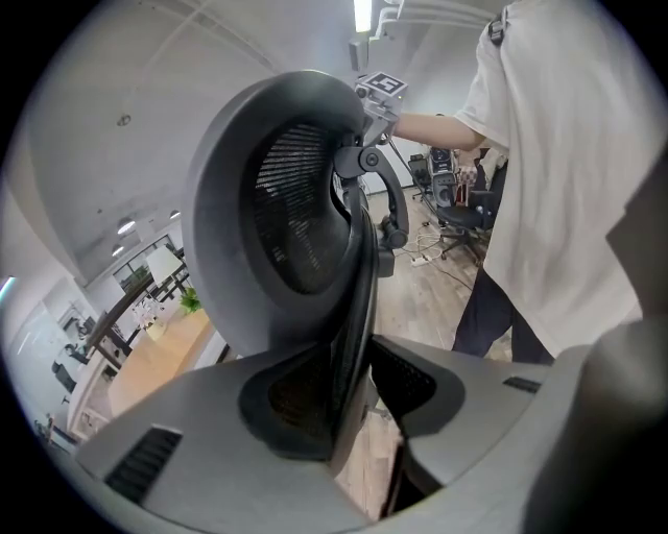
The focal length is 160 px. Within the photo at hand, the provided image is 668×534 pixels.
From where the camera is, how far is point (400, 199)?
22.5 cm

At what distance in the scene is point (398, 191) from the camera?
22.1 centimetres

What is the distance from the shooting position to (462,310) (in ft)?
3.348
